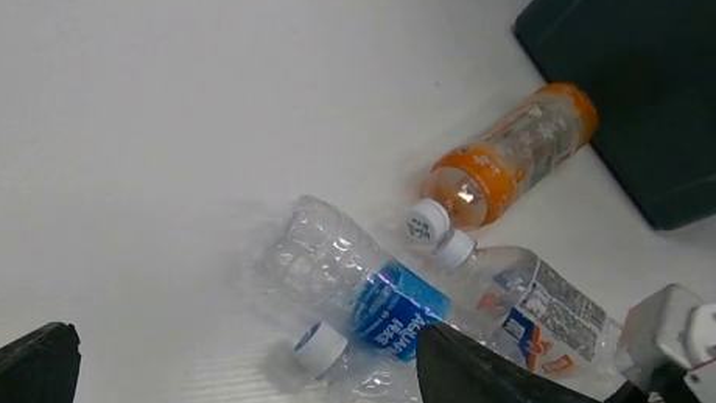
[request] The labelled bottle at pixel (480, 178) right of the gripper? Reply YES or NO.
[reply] YES
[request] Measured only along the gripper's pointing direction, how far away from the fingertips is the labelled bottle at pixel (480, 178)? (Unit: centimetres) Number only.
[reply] 24.3
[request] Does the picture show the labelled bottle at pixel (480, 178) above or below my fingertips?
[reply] above
